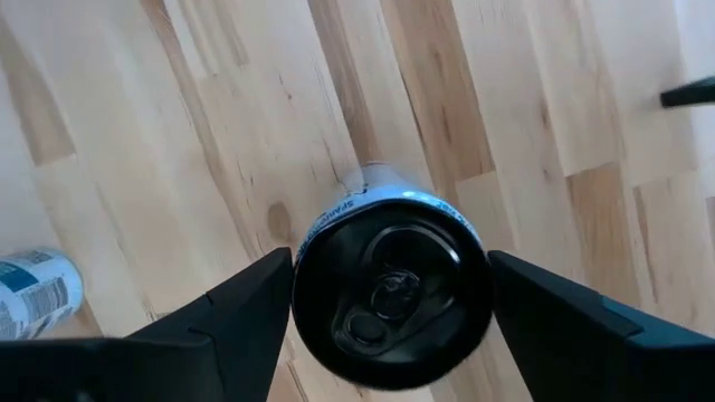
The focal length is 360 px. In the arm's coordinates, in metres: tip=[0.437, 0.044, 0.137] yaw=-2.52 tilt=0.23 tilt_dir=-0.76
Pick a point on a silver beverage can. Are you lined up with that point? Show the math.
Silver beverage can: at (391, 284)
Spot straight below the gripper: (400, 262)
Gap right in the image ≈ -0.003 m
Gap up in the image ≈ 0.000 m
Image right, in the arm's axes = (cos(yaw), sin(yaw)) = (cos(-2.52), sin(-2.52)) = (-0.813, -0.582)
Image up, in the arm's axes = (-sin(yaw), cos(yaw)) = (0.582, -0.813)
Move = gap right · image right + gap up · image up = -0.003 · (-0.813, -0.582) + 0.000 · (0.582, -0.813) = (0.002, 0.002) m
Target = tip + move = (0.437, 0.044) + (0.002, 0.002) = (0.439, 0.046) m
Length of the move = √(0.002² + 0.002²) = 0.003 m
Lined up (within 0.02 m)? 0.003 < 0.02, so yes
